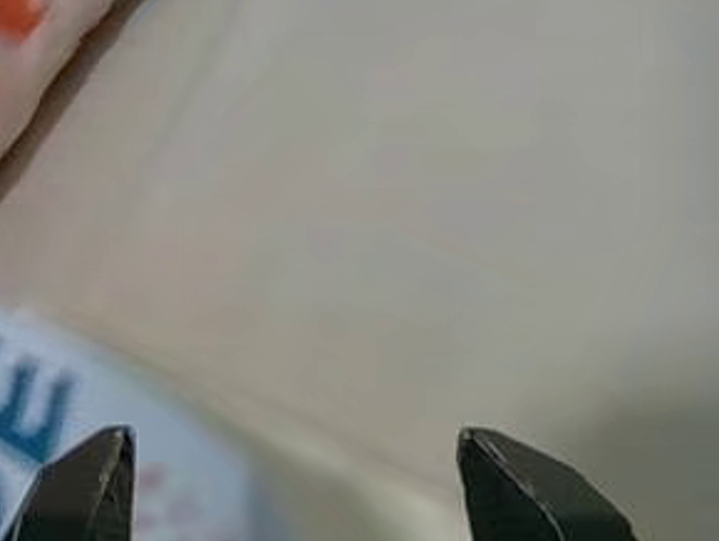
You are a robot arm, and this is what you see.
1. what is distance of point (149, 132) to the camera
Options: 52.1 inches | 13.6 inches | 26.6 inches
13.6 inches
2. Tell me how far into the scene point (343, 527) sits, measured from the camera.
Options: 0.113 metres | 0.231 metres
0.231 metres
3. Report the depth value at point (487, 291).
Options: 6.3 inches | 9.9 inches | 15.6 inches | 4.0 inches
9.9 inches
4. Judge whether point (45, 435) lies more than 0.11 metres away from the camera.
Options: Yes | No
Yes
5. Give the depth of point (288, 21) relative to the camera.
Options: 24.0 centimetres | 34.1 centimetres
34.1 centimetres
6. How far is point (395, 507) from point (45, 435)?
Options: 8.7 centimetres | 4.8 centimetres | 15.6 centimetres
8.7 centimetres
